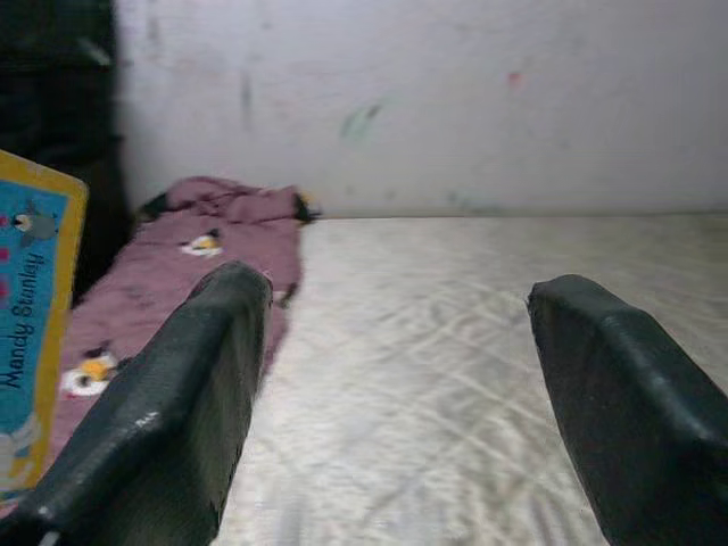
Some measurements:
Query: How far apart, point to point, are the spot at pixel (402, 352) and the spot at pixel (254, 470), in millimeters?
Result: Just about 313 millimeters.
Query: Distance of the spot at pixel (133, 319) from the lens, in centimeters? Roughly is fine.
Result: I'd say 87 centimeters.
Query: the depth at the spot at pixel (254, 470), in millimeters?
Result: Around 585 millimeters.
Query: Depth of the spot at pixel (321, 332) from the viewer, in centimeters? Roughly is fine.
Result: About 85 centimeters from the camera.
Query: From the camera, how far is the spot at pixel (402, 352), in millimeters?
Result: Looks like 793 millimeters.
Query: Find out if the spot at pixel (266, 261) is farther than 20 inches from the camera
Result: yes
